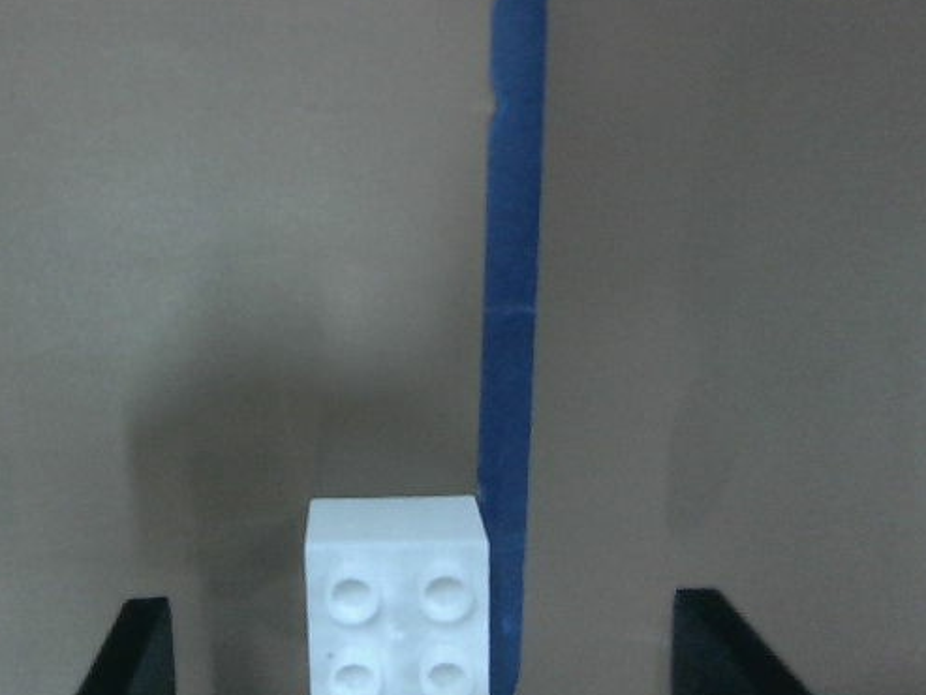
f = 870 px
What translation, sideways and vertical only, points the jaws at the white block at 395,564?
left 0.2 inches and up 0.5 inches

